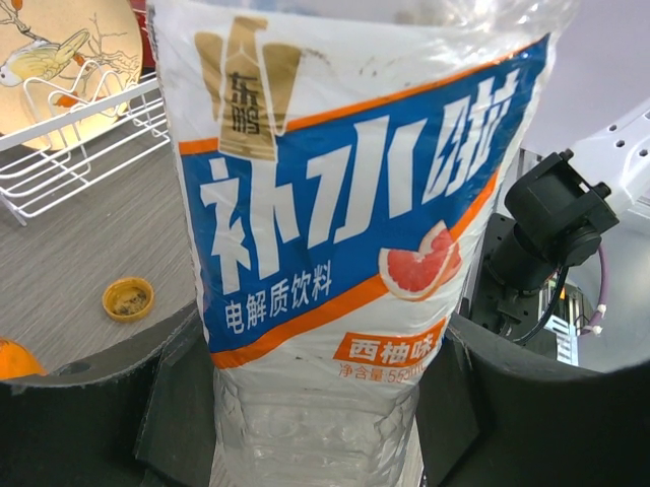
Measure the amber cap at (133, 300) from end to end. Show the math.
Physical span ≈ 4.1 cm
Endpoints: (103, 300), (153, 300)
Span in pixels = 153 − 103 = 50 px
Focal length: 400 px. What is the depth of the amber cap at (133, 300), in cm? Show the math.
Depth = focal length × physical span ÷ span in pixels = 400 × 4.1 ÷ 50 = 32.8 cm
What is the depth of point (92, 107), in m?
0.342
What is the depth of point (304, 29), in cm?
5.2
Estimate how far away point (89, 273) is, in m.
0.362
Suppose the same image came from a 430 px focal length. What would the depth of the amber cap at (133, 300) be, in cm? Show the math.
Depth = focal length × physical span ÷ span in pixels = 430 × 4.1 ÷ 50 = 35.3 cm
